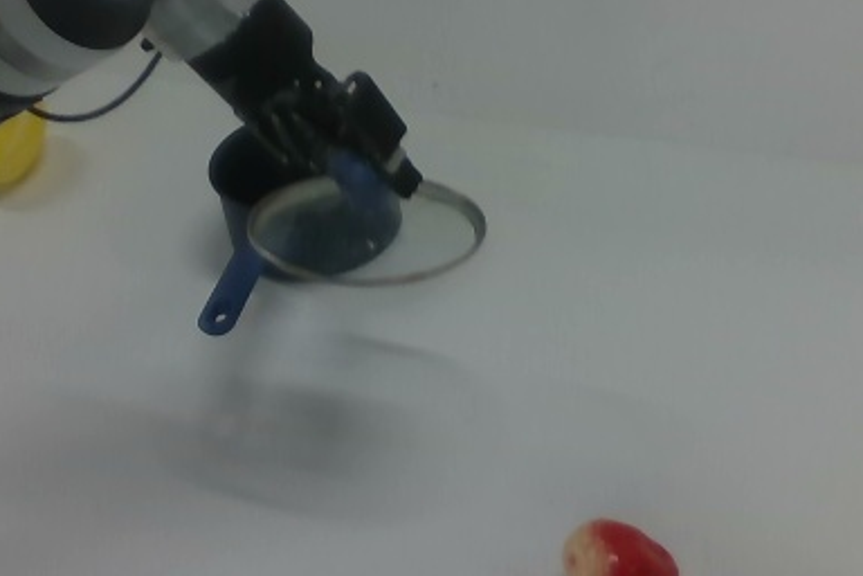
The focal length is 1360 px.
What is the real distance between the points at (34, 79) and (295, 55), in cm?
17.5
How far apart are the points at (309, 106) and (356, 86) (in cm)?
4.6
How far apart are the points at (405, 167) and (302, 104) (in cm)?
8.3
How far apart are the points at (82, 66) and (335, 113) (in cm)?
19.4
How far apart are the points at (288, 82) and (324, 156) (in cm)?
10.6
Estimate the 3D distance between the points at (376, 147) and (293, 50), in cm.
8.3
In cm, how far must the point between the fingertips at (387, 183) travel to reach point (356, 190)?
2.9
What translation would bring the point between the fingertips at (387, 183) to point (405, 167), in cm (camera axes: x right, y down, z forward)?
1.2, -1.1, -4.2
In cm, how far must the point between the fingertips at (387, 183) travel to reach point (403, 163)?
4.6
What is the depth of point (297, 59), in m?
0.87
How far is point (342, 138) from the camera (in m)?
0.90
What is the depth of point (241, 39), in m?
0.85
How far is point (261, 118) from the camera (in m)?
0.96
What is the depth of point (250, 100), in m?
0.88
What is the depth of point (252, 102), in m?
0.88
